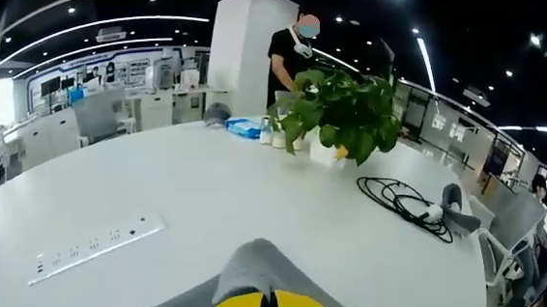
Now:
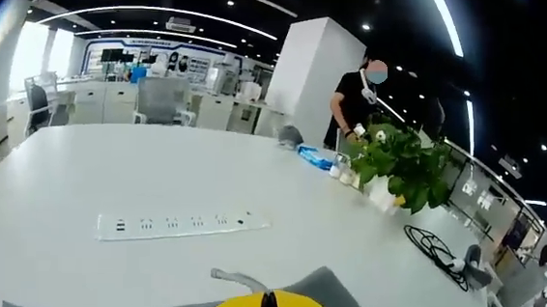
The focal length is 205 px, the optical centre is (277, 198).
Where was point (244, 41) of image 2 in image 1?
[177, 31]
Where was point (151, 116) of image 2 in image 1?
[95, 134]
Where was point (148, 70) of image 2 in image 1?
[84, 90]
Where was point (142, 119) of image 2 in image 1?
[85, 141]
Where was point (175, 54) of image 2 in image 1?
[111, 64]
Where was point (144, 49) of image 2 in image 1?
[81, 69]
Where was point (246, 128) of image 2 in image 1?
[196, 116]
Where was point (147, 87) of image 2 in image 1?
[85, 108]
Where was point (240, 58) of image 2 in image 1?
[178, 48]
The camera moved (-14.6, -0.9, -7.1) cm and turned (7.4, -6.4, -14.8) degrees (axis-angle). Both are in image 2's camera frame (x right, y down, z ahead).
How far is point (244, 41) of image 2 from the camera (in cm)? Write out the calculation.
Same point in image 1: (177, 31)
Lens distortion: too large to triangulate
Depth ≈ 488.8 cm
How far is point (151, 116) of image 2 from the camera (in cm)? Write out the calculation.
Same point in image 1: (95, 134)
Lens distortion: too large to triangulate
Depth ≈ 167.7 cm
